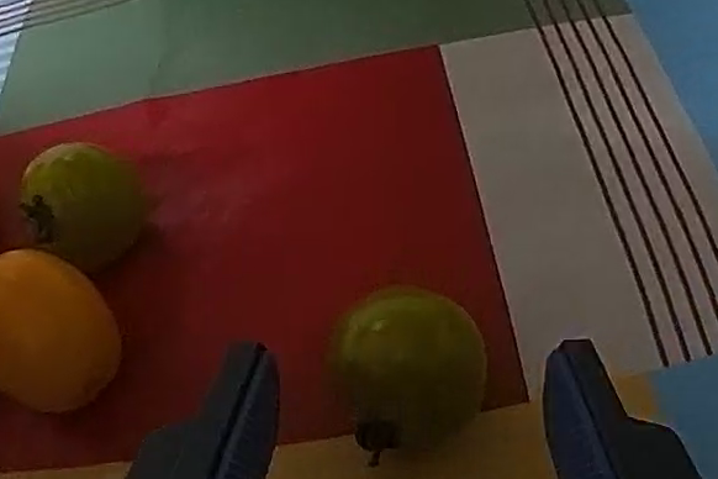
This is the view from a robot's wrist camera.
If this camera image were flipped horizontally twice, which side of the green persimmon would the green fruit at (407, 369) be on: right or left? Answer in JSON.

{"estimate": "right"}

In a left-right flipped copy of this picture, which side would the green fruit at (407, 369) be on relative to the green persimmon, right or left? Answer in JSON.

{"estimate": "left"}

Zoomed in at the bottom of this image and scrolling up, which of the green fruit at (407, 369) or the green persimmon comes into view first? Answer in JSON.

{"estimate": "the green fruit"}

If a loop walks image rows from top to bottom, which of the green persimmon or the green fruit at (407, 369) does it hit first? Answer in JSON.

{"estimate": "the green persimmon"}

